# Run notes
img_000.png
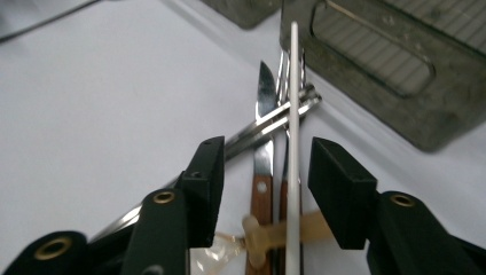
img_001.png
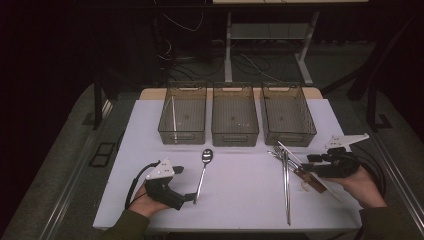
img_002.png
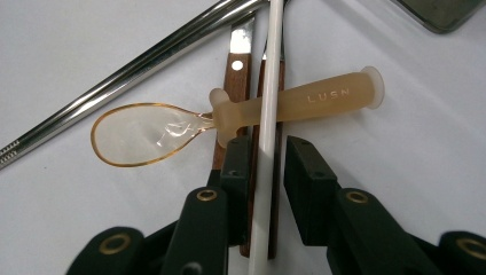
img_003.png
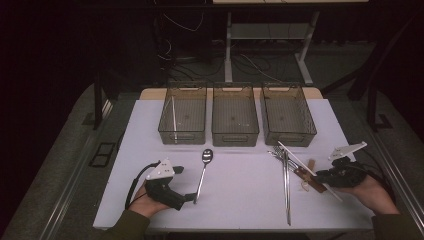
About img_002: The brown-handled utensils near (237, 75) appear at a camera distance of 13.0 centimeters.
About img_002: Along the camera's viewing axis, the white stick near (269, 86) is 11.3 centimeters out.
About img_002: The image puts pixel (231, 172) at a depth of 7.4 centimeters.
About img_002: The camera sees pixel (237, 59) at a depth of 13.5 centimeters.
